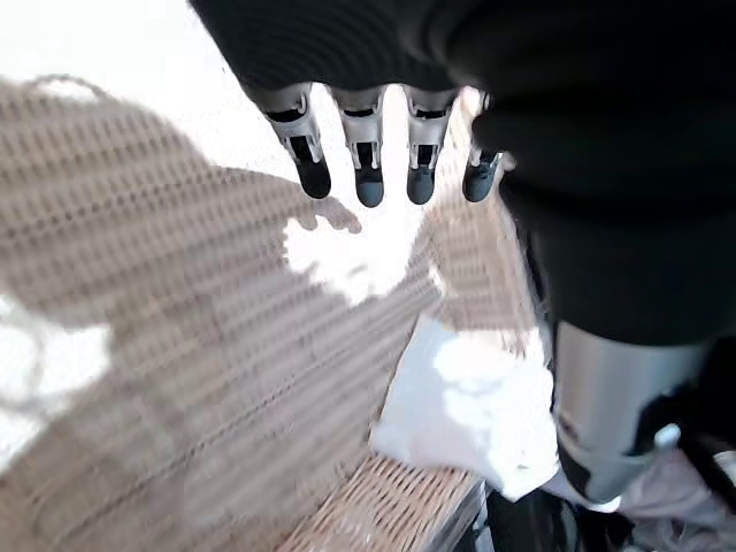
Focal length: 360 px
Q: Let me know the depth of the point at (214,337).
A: Maybe 20.0 centimeters.
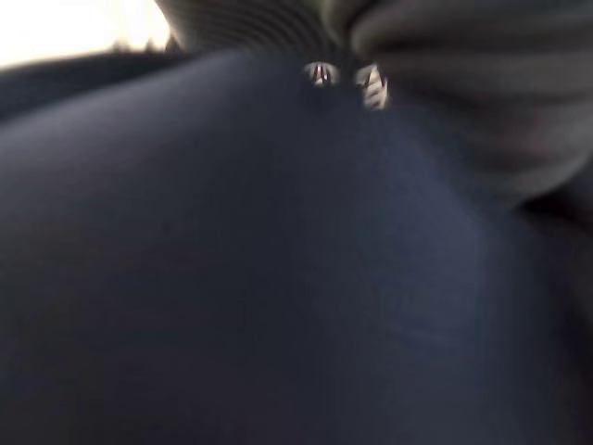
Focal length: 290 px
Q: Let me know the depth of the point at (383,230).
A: Maybe 7.9 centimeters.
